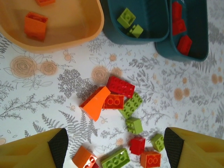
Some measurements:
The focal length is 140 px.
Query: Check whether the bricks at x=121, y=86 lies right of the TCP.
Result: Yes.
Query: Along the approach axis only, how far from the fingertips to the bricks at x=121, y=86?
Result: 20.4 centimetres.
